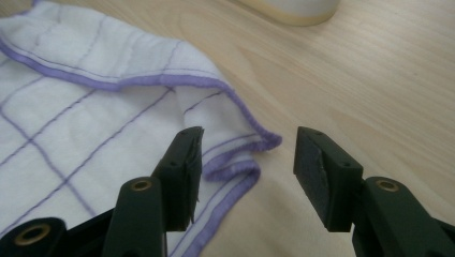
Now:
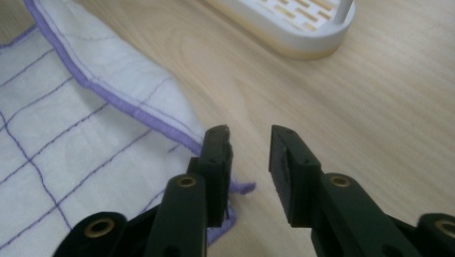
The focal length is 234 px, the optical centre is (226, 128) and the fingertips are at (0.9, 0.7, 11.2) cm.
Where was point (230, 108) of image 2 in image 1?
[238, 74]
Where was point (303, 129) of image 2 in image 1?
[312, 85]
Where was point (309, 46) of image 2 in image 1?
[308, 10]
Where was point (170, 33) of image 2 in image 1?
[167, 12]
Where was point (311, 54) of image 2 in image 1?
[311, 18]
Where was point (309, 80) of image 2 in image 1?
[311, 43]
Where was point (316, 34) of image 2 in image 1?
out of view
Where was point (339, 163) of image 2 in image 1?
[352, 113]
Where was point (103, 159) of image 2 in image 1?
[112, 131]
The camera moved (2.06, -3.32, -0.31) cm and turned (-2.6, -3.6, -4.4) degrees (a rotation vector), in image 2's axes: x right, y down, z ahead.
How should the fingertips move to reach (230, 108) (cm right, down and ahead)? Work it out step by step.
Match in image 1: (238, 74)
Lens distortion: small
With the camera's turn undone = (238, 74) rotated by (2.6, 3.6, 4.4) degrees = (258, 64)
Disparity in y = 64 − 108 = -44 px
Pixels from centre = 64 − 128 = -64 px
Depth = (focal length × move down − pixels from centre × move ahead) ÷ disparity = (234 × (-3.32) − (-64) × (-0.31)) ÷ (-44) = (-776.88 − 19.84) ÷ (-44) = -796.72 ÷ (-44) = 18.1 cm
Right of the camera = (x − centre x) × depth ÷ focal length = (230 − 226) × 18.1 ÷ 234 = 0.3 cm
Down from the camera = (y − centre y) × depth ÷ focal length = (108 − 128) × 18.1 ÷ 234 = -1.5 cm
From the fingertips = (right, down, depth) − fingertips = (0.3, -1.5, 18.1) − (0.9, 0.7, 11.2) = (-0.6, -2.2, 6.9) cm
Between the fingers? no
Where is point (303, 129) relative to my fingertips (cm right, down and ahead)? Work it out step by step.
Match in image 1: (312, 85)
Lens distortion: small
With the camera's turn undone = (312, 85) rotated by (2.6, 3.6, 4.4) degrees = (334, 80)
Disparity in y = 80 − 129 = -49 px
Pixels from centre = 80 − 128 = -48 px
Depth = (focal length × move down − pixels from centre × move ahead) ÷ disparity = (234 × (-3.32) − (-48) × (-0.31)) ÷ (-49) = (-776.88 − 14.88) ÷ (-49) = -791.76 ÷ (-49) = 16.2 cm
Right of the camera = (x − centre x) × depth ÷ focal length = (303 − 226) × 16.2 ÷ 234 = 5.3 cm
Down from the camera = (y − centre y) × depth ÷ focal length = (129 − 128) × 16.2 ÷ 234 = 0.1 cm
From the fingertips = (right, down, depth) − fingertips = (5.3, 0.1, 16.2) − (0.9, 0.7, 11.2) = (4.4, -0.6, 5.0) cm
Between the fingers? no
